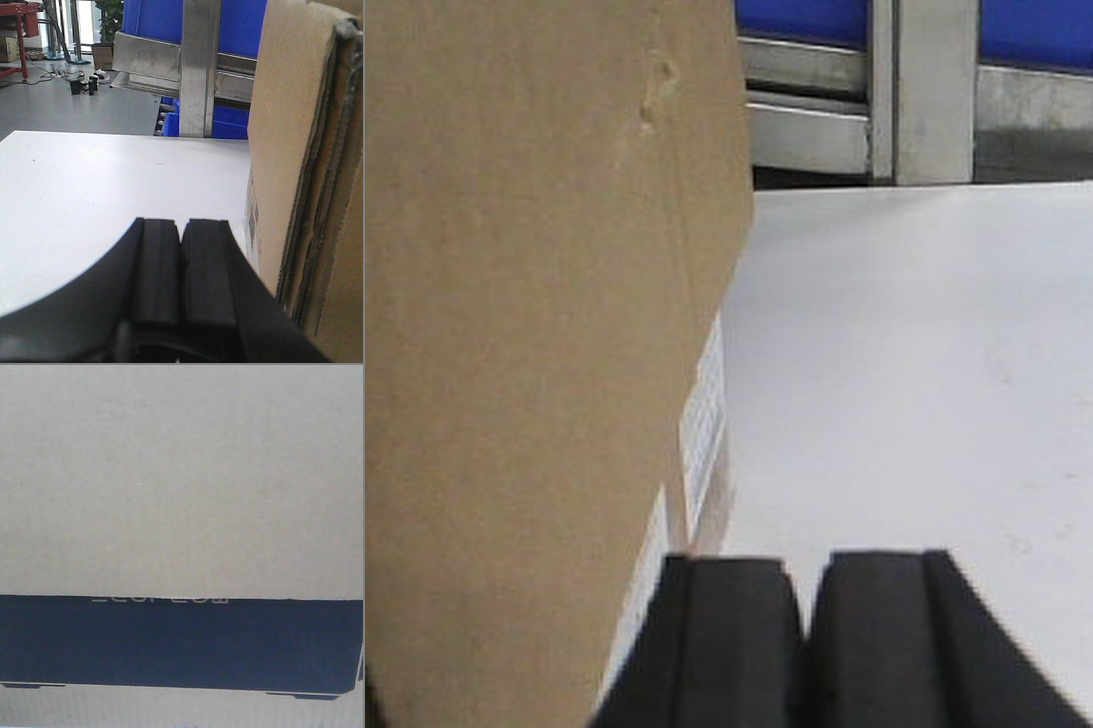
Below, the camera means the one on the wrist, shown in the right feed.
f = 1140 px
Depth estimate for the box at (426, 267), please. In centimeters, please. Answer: About 13.6cm from the camera.
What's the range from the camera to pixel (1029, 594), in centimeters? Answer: Around 38.0cm.
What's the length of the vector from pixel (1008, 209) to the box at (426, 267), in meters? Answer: The distance is about 0.549m.
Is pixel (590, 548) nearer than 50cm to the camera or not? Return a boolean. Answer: true
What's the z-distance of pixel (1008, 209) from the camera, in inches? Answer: Its depth is about 25.4in.
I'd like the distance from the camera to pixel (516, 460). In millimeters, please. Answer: Around 167mm.
